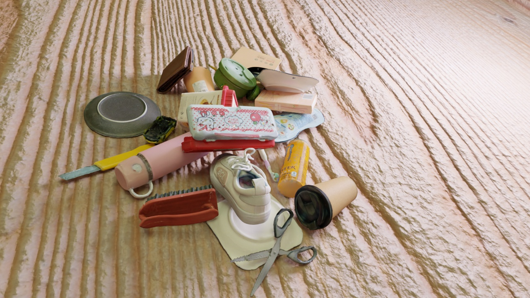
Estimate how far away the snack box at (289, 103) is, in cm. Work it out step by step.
Edge pixels: (255, 99), (315, 104)
True span across the line of sight ≈ 16.6 cm
Span in the image = sqrt((315 - 255)^2 + (104 - 99)^2) = 60 px
Focal length ≈ 380 px
Depth = focal length * true span / span in the image = 380 * 16.6 / 60 = 105.1 cm
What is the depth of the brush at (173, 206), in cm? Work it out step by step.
Edge pixels: (138, 216), (217, 201)
True span across the line of sight ≈ 14.8 cm
Span in the image = sqrt((217 - 138)^2 + (216 - 201)^2) = 80 px
Depth = focal length * true span / span in the image = 380 * 14.8 / 80 = 70.3 cm
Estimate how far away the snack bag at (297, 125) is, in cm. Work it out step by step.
Edge pixels: (276, 125), (324, 120)
True span across the line of sight ≈ 12.9 cm
Span in the image = sqrt((324 - 276)^2 + (125 - 120)^2) = 48 px
Depth = focal length * true span / span in the image = 380 * 12.9 / 48 = 102.1 cm
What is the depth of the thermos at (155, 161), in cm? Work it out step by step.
Edge pixels: (119, 184), (190, 134)
True span across the line of sight ≈ 18.4 cm
Span in the image = sqrt((190 - 119)^2 + (184 - 134)^2) = 87 px
Depth = focal length * true span / span in the image = 380 * 18.4 / 87 = 80.4 cm
